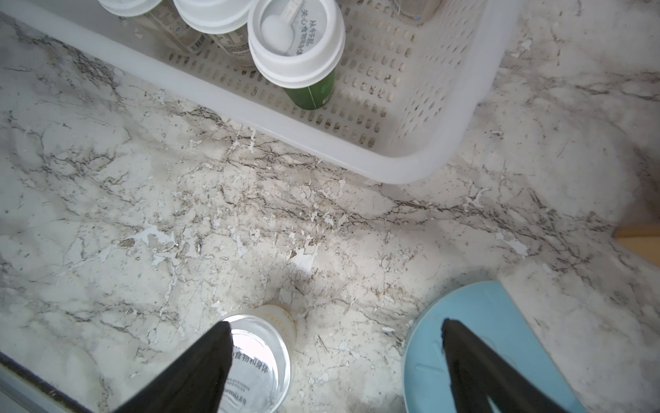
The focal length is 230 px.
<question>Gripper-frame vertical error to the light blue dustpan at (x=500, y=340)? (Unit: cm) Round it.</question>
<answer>down by 11</answer>
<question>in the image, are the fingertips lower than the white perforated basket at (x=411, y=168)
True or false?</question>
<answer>True.</answer>
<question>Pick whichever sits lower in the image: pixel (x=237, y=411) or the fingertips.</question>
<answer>Pixel (x=237, y=411).</answer>
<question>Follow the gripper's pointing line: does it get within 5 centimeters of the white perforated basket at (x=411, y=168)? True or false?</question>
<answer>False.</answer>
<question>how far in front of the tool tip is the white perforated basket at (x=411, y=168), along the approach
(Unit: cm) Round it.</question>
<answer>6</answer>
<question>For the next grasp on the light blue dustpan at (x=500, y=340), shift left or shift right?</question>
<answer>right</answer>
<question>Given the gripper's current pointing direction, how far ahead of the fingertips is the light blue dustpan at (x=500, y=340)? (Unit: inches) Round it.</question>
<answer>3</answer>
